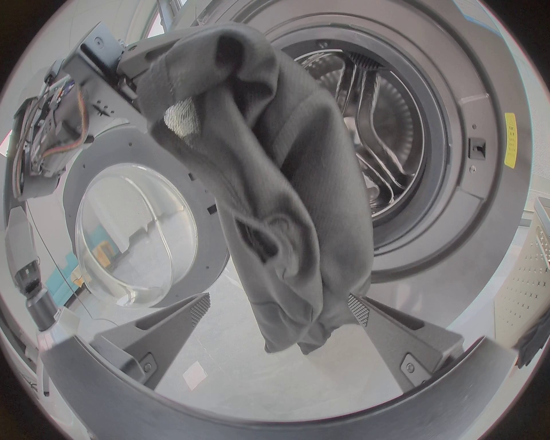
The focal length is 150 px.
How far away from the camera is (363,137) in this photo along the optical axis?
13.11 inches

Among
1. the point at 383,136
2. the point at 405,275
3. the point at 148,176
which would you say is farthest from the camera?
the point at 383,136

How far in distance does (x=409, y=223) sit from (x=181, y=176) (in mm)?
372

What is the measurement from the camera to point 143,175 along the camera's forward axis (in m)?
0.221

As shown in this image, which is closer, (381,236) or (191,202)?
(381,236)

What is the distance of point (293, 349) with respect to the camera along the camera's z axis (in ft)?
1.179

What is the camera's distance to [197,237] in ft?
0.988

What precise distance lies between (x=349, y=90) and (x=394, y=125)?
149mm

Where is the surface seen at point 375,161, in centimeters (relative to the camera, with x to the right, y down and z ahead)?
(28.5, -16.6, 35.9)

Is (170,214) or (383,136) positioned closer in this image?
(170,214)

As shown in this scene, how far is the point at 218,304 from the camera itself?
0.592 m

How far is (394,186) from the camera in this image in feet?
1.208

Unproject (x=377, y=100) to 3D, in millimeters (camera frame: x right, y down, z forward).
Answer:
(261, -305, 267)

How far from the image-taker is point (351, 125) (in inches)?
13.17

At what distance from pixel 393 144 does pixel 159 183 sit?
0.565 meters

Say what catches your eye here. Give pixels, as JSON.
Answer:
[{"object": "garment", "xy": [275, 172]}]

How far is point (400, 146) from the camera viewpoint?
0.306m

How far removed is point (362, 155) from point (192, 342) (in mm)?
904
